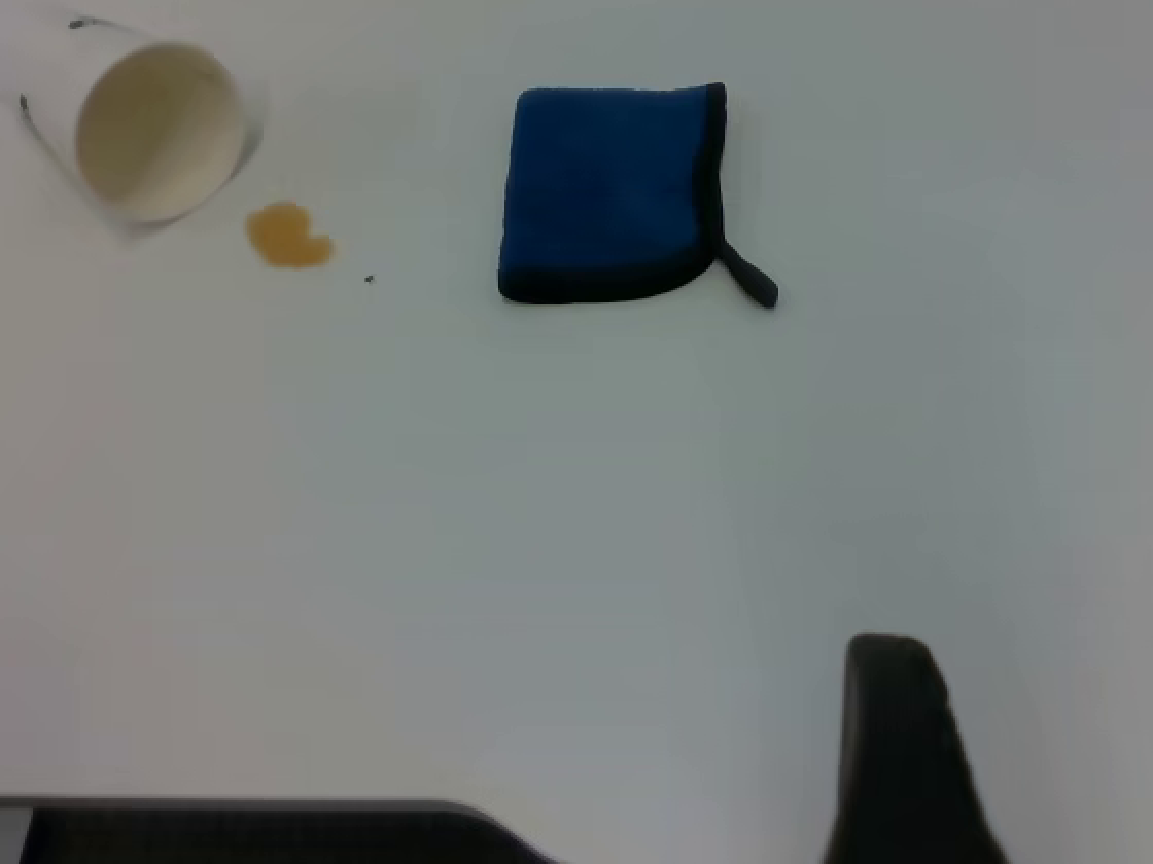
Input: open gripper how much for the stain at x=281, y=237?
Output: ~2.8 cm
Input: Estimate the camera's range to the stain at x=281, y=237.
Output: ~61.9 cm
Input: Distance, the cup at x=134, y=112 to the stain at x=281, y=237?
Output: ~9.3 cm
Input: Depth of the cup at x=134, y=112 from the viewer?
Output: ~61.8 cm
